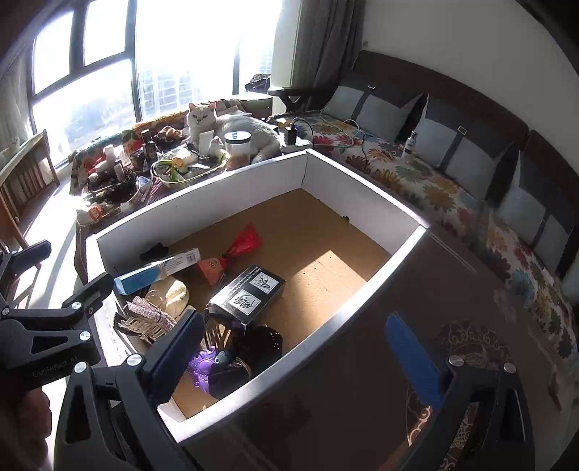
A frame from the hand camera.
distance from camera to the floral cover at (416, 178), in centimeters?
85.5 cm
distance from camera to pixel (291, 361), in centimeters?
18.1 cm
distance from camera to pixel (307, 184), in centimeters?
51.4 cm
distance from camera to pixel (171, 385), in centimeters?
6.6 cm
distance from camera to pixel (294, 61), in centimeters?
119.2 cm
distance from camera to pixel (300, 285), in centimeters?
35.2 cm
